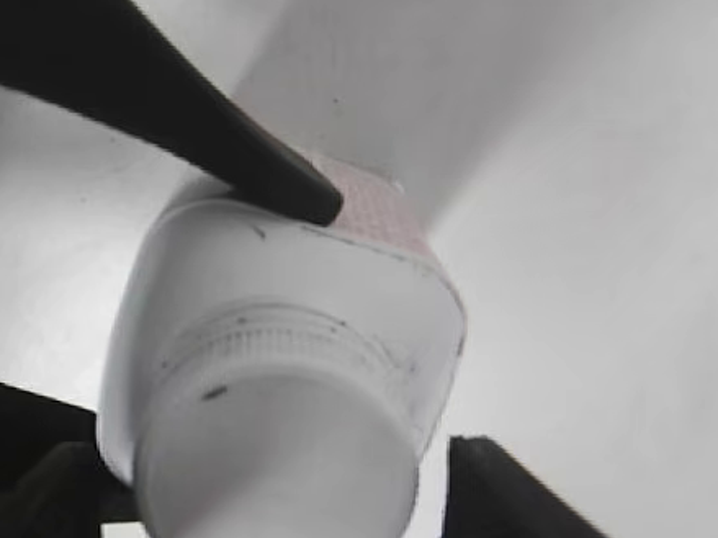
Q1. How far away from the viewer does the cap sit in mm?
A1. 105 millimeters

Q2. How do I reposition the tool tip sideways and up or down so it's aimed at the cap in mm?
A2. right by 0 millimeters, up by 12 millimeters

